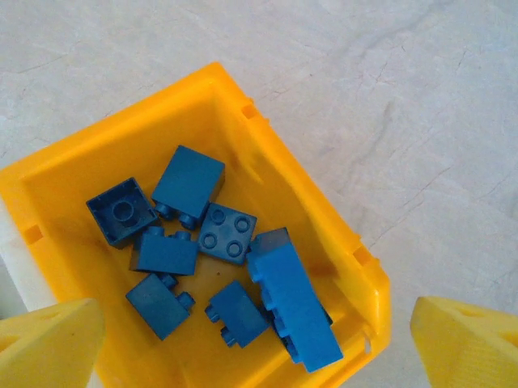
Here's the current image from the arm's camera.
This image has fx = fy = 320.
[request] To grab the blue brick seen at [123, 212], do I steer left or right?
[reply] left
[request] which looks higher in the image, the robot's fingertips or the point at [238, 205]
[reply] the point at [238, 205]
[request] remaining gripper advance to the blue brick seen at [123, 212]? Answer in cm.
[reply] 10.2
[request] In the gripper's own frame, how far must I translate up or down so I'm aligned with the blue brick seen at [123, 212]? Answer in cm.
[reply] 2.2 down
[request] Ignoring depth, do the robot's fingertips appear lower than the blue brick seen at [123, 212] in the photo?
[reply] yes
